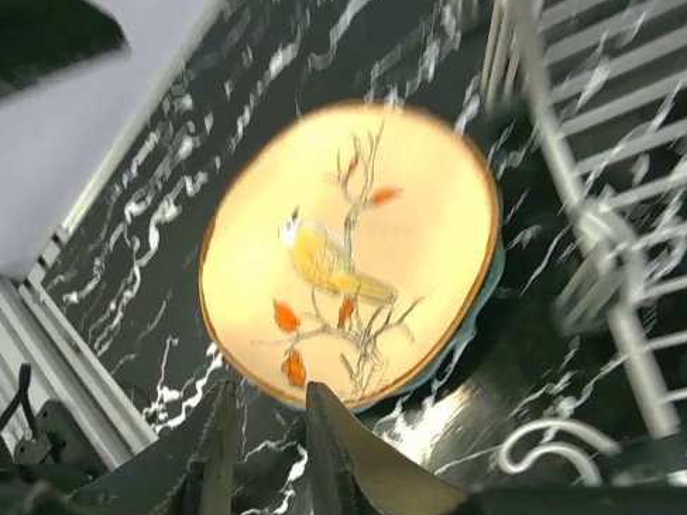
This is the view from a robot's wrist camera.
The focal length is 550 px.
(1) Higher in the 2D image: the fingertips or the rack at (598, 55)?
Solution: the rack at (598, 55)
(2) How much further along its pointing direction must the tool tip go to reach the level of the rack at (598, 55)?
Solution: ~24.9cm
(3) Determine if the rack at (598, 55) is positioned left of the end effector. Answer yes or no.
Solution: no
